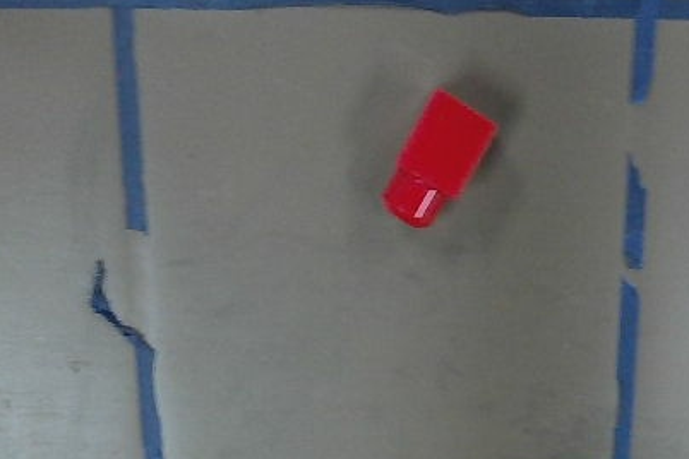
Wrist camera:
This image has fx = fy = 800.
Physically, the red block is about 0.058 m in length.
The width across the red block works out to 0.033 m.
